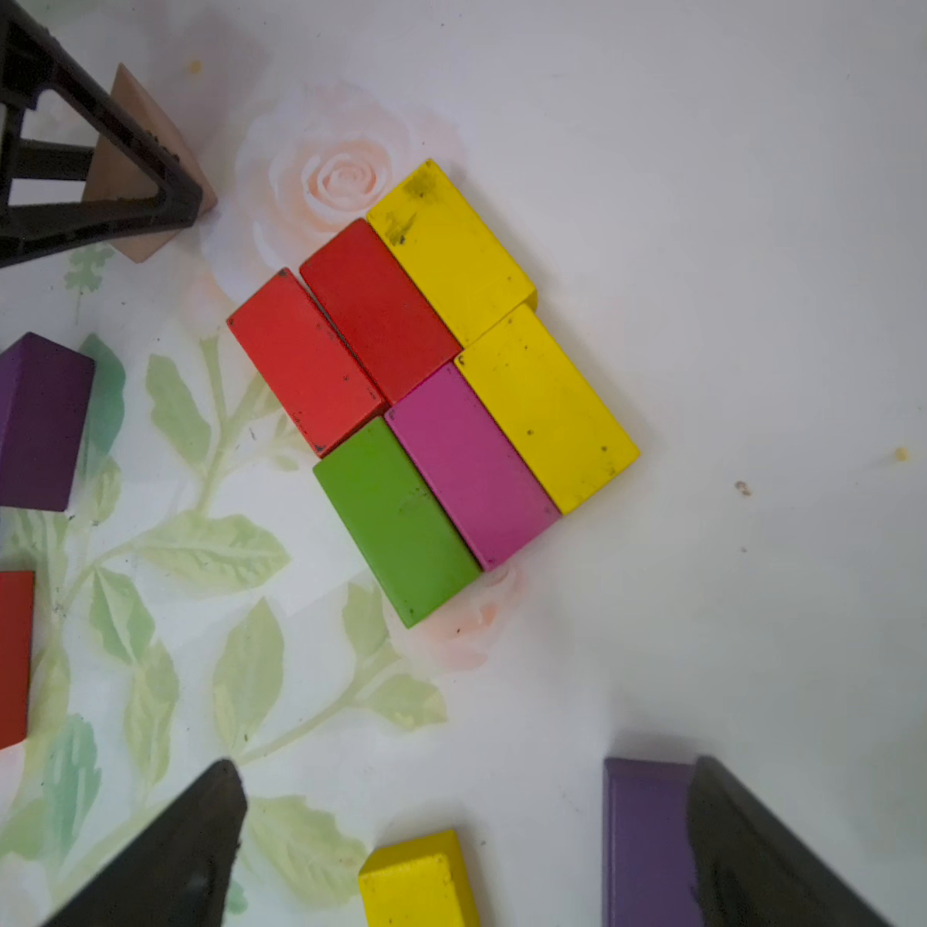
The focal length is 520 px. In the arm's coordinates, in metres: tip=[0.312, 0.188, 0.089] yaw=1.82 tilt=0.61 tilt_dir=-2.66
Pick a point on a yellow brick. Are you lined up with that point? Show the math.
Yellow brick: at (417, 880)
Where the gripper would land if it went straight down: (504, 679)
Gap right in the image ~ -0.025 m
Gap up in the image ~ -0.053 m
Image right, in the arm's axes = (cos(yaw), sin(yaw)) = (cos(1.82), sin(1.82)) = (-0.247, 0.969)
Image up, in the arm's axes = (-sin(yaw), cos(yaw)) = (-0.969, -0.247)
Move = gap right * image right + gap up * image up = -0.025 * (-0.247, 0.969) + (-0.053) * (-0.969, -0.247) = (0.058, -0.011) m
New position = tip + move = (0.312, 0.188) + (0.058, -0.011) = (0.370, 0.177) m
Length of the move = sqrt(0.058**2 + (-0.011)**2) = 0.059 m
Lined up (within 0.02 m)? 0.059 >= 0.02, so no
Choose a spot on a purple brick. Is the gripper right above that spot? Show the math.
Purple brick: at (644, 843)
Where the gripper would land if it went straight down: (504, 679)
Gap right in the image ~ 0.042 m
Gap up in the image ~ -0.038 m
Image right, in the arm's axes = (cos(yaw), sin(yaw)) = (cos(1.82), sin(1.82)) = (-0.247, 0.969)
Image up, in the arm's axes = (-sin(yaw), cos(yaw)) = (-0.969, -0.247)
Move = gap right * image right + gap up * image up = 0.042 * (-0.247, 0.969) + (-0.038) * (-0.969, -0.247) = (0.026, 0.050) m
New position = tip + move = (0.312, 0.188) + (0.026, 0.050) = (0.338, 0.238) m
Length of the move = sqrt(0.026**2 + 0.050**2) = 0.056 m
Lined up (within 0.02 m)? 0.056 >= 0.02, so no
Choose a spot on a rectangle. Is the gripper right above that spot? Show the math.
Rectangle: at (431, 385)
Where the gripper would land if it went straight down: (504, 679)
Gap right in the image ~ -0.021 m
Gap up in the image ~ 0.090 m
Image right, in the arm's axes = (cos(yaw), sin(yaw)) = (cos(1.82), sin(1.82)) = (-0.247, 0.969)
Image up, in the arm's axes = (-sin(yaw), cos(yaw)) = (-0.969, -0.247)
Move = gap right * image right + gap up * image up = -0.021 * (-0.247, 0.969) + 0.090 * (-0.969, -0.247) = (-0.082, -0.043) m
New position = tip + move = (0.312, 0.188) + (-0.082, -0.043) = (0.230, 0.145) m
Length of the move = sqrt((-0.082)**2 + (-0.043)**2) = 0.093 m
Lined up (within 0.02 m)? 0.093 >= 0.02, so no
